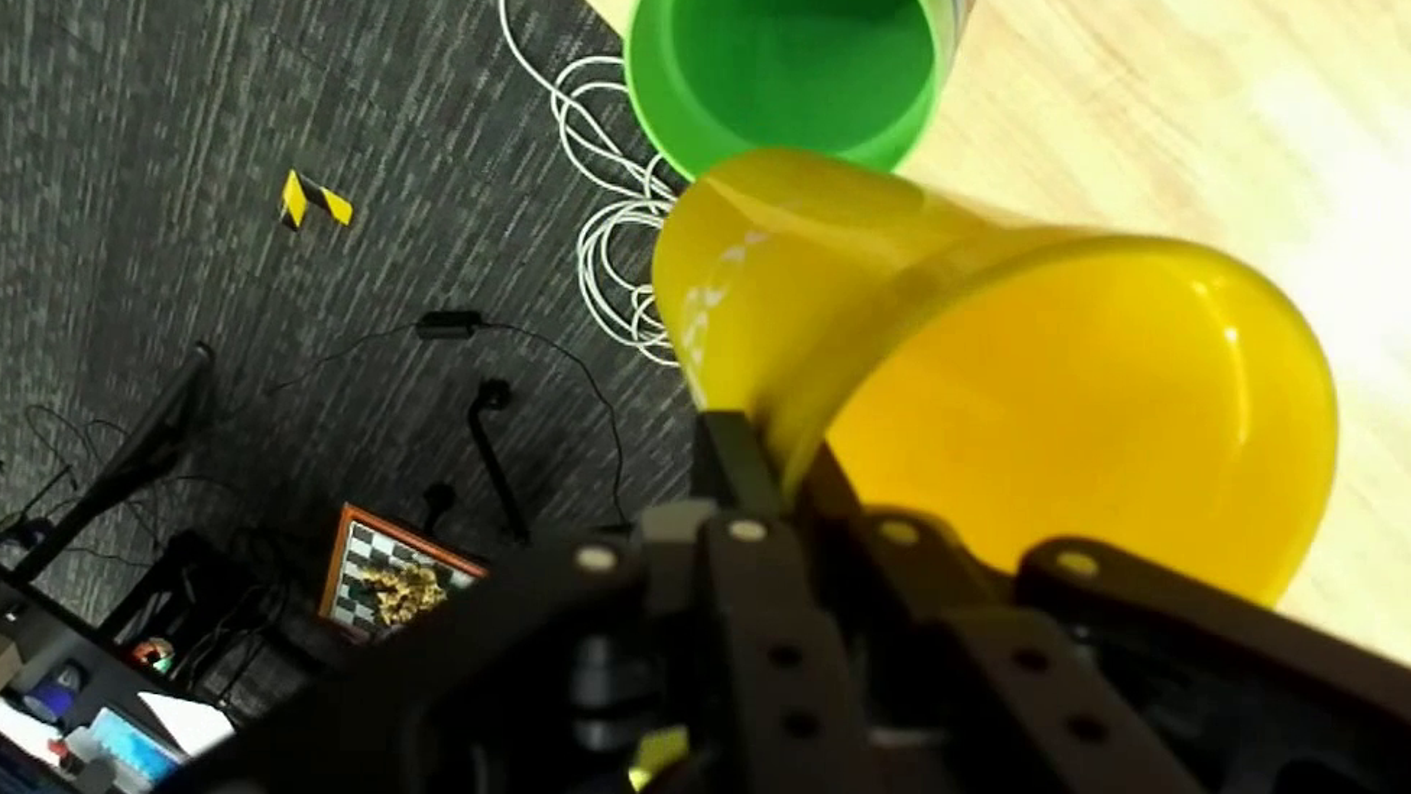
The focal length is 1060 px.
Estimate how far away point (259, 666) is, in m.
3.431
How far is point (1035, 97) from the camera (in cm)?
52.2
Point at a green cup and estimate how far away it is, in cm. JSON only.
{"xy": [792, 26], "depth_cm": 37.6}
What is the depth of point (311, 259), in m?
2.291
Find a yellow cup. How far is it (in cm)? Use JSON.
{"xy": [1056, 381], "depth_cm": 21.0}
